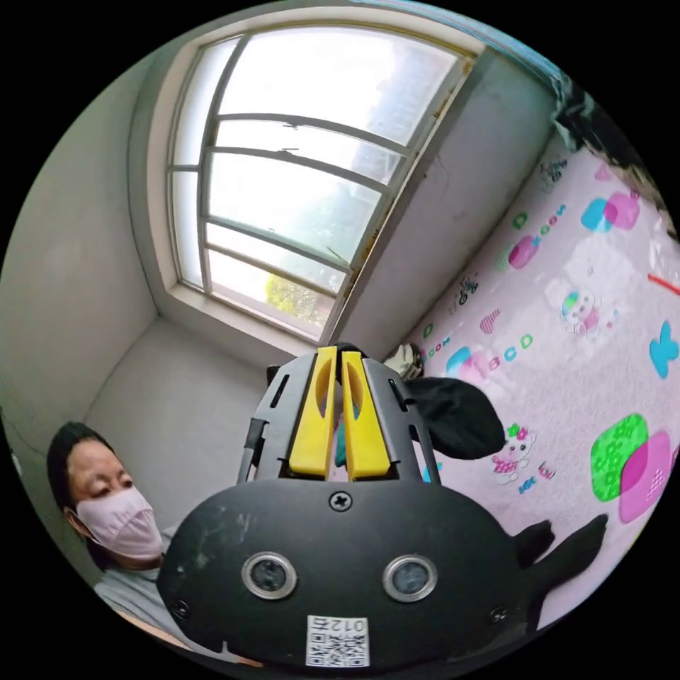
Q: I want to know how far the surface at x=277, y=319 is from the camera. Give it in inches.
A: 83.5 in
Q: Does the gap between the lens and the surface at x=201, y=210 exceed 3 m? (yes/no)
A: no
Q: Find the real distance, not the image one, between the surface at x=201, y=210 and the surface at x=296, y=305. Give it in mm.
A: 1270 mm
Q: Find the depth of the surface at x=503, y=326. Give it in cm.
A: 60.8 cm
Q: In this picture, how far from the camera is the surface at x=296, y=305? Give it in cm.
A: 193.4 cm
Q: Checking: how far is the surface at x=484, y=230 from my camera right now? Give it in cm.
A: 84.0 cm
